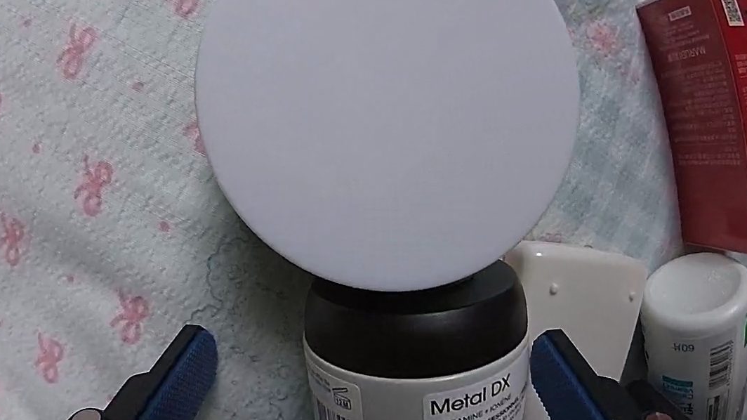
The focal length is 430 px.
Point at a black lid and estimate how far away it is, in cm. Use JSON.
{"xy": [451, 329], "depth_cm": 7.9}
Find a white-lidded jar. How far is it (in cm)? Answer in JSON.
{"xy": [696, 310], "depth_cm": 11.9}
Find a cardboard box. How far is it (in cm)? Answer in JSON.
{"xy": [704, 31], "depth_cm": 11.4}
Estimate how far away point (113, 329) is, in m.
0.108
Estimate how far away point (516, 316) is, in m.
0.087
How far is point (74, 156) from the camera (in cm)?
10.1
